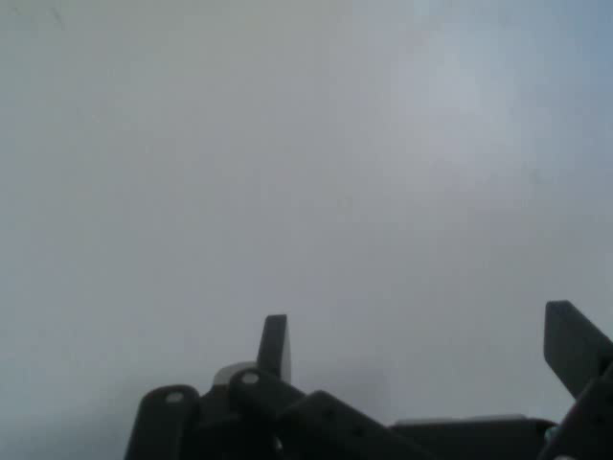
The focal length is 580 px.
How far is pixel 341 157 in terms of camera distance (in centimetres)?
38.5

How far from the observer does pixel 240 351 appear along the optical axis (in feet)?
1.204

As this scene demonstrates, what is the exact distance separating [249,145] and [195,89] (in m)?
0.050

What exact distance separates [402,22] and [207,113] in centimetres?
14.6

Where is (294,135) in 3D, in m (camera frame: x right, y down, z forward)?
(-0.008, -0.062, 0.382)

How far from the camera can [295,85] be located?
38.5 cm

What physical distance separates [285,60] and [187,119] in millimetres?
76

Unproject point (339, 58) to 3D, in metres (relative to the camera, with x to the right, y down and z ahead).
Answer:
(0.022, -0.114, 0.389)

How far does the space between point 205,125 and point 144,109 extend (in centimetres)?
4.0

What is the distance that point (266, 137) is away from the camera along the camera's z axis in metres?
0.380

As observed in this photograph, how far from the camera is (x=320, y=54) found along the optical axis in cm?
38.8

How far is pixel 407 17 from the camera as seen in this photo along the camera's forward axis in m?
0.396

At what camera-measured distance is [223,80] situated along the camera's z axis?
380 mm

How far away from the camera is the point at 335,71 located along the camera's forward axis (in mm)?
388

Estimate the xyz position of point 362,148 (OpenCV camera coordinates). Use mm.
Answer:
(37, -54, 387)

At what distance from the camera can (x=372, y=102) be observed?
1.279 ft

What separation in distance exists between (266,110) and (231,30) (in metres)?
0.057
